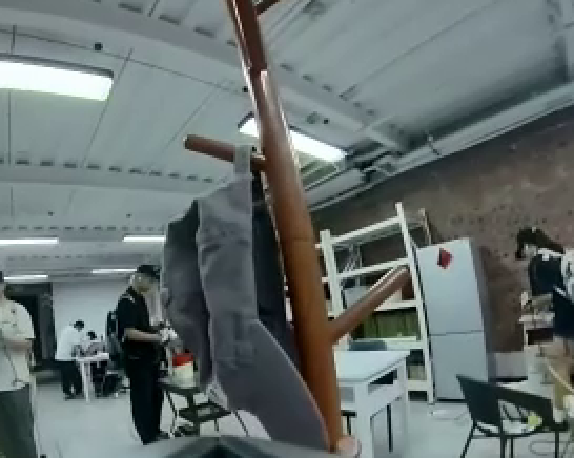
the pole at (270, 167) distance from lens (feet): 0.9
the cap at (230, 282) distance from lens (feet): 0.7
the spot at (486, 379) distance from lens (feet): 7.4
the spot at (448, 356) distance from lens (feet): 8.2
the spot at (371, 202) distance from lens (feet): 12.2
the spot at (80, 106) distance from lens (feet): 6.5
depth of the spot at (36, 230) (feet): 11.3
